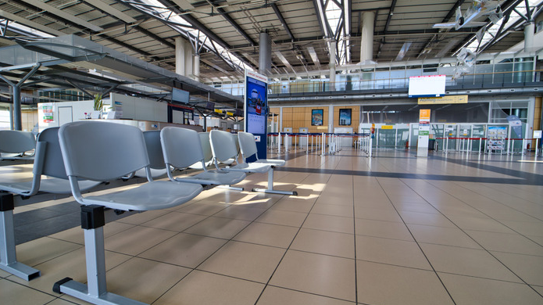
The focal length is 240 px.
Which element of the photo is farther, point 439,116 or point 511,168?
point 439,116

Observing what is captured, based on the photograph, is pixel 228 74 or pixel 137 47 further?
pixel 228 74

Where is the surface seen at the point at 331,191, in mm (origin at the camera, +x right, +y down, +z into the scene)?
(862, 555, 3419)

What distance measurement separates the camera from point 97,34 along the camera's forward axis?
11964mm

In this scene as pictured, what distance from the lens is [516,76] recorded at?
14.2 metres

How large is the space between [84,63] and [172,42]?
32.4 feet

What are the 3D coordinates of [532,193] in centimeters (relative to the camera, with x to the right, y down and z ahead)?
(366, 58, 335)

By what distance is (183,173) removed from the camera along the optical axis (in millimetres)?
4153

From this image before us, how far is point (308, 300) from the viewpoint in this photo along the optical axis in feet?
3.59

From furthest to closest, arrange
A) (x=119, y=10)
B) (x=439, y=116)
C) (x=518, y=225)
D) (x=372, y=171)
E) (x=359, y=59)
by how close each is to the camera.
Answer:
(x=439, y=116) > (x=359, y=59) > (x=119, y=10) > (x=372, y=171) > (x=518, y=225)

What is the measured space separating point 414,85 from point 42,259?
17756 millimetres

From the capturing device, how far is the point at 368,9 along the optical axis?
36.5 feet

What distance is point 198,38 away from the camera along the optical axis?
487 inches

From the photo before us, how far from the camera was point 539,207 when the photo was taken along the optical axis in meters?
2.67

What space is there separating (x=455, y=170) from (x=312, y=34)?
33.0 feet

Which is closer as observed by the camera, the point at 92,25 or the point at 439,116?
the point at 92,25

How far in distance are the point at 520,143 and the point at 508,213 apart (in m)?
17.3

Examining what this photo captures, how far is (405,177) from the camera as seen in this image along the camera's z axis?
15.3 feet

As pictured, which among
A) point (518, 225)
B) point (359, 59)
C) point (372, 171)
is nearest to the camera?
point (518, 225)

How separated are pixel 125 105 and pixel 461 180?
24.0 feet

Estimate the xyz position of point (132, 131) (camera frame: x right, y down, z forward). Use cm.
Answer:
(-89, -13, 153)

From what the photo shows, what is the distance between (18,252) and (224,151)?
1760mm

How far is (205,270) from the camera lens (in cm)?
134
